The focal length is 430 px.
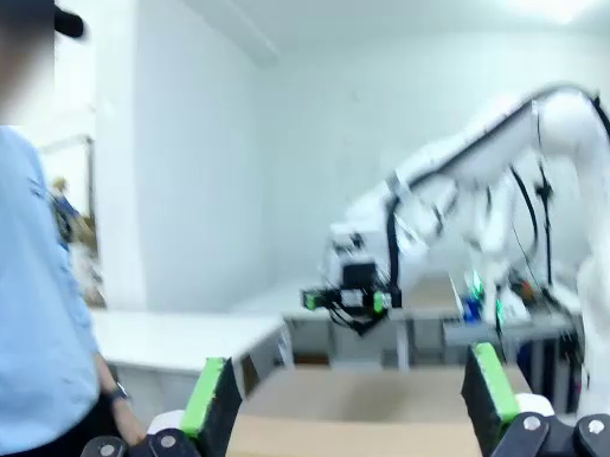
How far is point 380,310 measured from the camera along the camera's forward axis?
64.1 centimetres

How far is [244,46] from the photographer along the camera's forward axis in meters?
3.21

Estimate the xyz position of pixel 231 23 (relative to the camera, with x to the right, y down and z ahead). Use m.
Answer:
(-0.546, -1.502, 2.861)

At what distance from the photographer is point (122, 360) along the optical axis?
110.8cm

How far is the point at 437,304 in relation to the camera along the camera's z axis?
5.713 ft

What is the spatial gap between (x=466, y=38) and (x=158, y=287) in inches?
111.21

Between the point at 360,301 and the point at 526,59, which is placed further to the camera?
the point at 526,59

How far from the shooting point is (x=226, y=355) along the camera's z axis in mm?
1108

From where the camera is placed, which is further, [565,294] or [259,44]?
[259,44]

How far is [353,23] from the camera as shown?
2.94m

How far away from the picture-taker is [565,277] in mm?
1975

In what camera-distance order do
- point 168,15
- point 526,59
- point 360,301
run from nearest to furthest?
1. point 360,301
2. point 168,15
3. point 526,59

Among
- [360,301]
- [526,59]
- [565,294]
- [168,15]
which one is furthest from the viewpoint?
[526,59]

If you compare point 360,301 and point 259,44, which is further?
point 259,44

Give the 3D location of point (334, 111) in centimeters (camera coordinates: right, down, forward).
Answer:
(23.0, -92.9, 330.7)

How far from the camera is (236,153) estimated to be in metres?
3.09

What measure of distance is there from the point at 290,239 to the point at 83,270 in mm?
1655

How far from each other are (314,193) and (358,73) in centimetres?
102.3

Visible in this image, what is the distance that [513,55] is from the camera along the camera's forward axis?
9.442ft

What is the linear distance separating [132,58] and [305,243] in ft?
6.58

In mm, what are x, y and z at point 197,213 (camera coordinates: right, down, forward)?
(-651, -92, 2525)

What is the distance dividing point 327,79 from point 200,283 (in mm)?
1899

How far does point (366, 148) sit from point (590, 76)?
194.6cm
